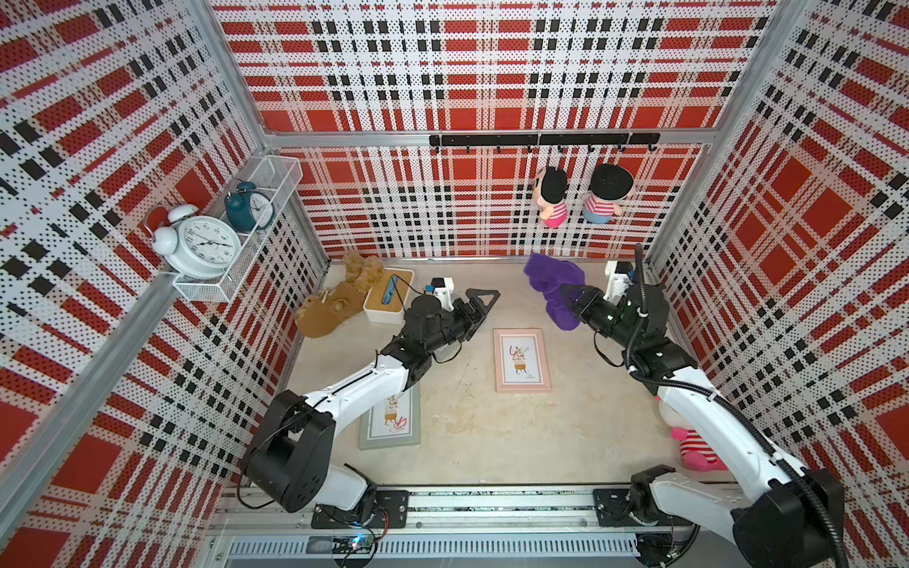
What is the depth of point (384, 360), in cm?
61.5
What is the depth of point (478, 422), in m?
0.88
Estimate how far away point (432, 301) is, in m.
0.66
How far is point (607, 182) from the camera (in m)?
0.95
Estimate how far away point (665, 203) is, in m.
1.11
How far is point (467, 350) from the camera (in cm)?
100.4
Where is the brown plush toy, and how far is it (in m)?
(324, 312), 0.982 m
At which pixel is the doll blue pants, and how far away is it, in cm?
(590, 217), 102.5 cm
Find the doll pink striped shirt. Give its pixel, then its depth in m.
(549, 183), 0.969 m
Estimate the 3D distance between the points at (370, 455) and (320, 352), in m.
0.35
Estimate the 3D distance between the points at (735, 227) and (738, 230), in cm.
1.0
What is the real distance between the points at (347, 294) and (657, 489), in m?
0.91
